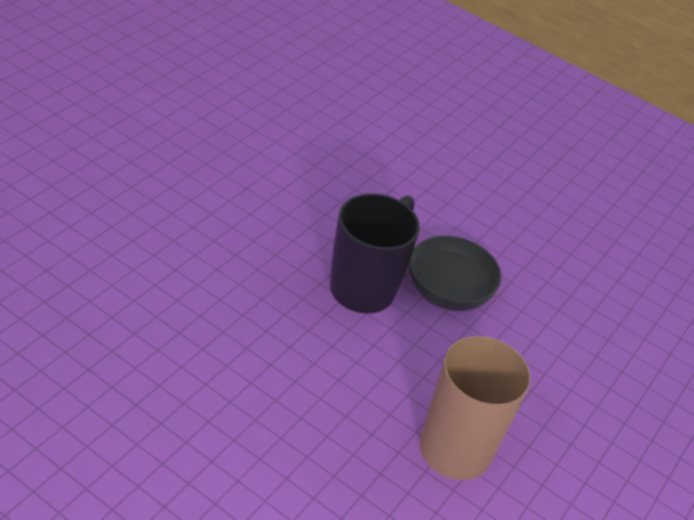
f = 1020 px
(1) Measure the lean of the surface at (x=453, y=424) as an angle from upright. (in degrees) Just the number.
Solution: 1
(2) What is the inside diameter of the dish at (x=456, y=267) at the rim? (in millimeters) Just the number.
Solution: 85
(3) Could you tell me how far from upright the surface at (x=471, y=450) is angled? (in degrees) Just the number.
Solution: 2
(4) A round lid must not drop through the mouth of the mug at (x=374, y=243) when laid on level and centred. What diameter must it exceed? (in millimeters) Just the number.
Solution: 68
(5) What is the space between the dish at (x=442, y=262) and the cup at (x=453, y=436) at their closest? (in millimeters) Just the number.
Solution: 119
